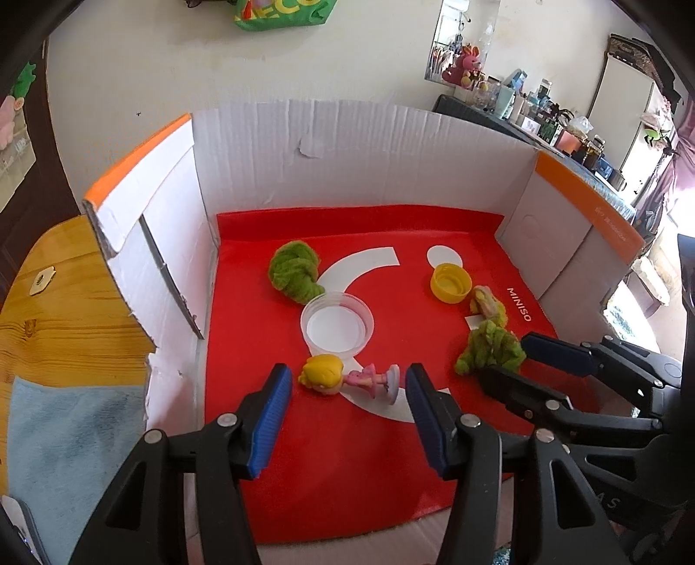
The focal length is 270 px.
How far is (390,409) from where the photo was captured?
0.426ft

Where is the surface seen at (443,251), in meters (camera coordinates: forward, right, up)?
(0.214, 0.081, 0.042)

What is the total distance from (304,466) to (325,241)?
0.157m

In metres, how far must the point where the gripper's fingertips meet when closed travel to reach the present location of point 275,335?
0.050

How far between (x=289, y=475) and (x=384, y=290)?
5.09 inches

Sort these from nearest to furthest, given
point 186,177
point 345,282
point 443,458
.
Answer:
point 443,458 → point 186,177 → point 345,282

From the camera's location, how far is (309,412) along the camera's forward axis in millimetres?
125

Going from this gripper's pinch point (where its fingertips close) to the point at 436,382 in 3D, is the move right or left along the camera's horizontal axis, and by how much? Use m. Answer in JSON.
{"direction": "right", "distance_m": 0.051}

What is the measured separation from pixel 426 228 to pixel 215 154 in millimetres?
179

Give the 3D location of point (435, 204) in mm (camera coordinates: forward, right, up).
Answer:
(206, 73, 82)

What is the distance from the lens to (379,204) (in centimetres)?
19.8

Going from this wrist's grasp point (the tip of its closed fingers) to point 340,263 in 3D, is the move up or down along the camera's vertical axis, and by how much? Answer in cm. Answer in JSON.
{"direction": "up", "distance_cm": 6.2}

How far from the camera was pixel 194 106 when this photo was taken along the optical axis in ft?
2.335

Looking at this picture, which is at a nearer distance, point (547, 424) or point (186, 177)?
point (547, 424)

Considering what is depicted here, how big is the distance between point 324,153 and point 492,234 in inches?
7.16

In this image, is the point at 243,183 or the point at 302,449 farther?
the point at 243,183

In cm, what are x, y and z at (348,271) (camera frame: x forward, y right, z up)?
(18.9, 0.0, 2.2)

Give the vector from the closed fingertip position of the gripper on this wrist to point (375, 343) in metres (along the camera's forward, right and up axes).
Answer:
(0.026, 0.016, 0.010)

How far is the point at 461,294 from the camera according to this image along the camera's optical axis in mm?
175

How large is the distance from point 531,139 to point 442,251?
0.896 meters

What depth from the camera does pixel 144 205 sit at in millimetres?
77

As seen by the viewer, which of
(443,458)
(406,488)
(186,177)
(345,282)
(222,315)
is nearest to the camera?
(443,458)

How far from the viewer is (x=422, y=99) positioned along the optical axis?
919mm

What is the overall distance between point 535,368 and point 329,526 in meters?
0.162

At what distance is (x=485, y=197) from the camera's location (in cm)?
20.5

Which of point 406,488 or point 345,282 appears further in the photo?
point 345,282

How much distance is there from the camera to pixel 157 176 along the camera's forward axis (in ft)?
0.278
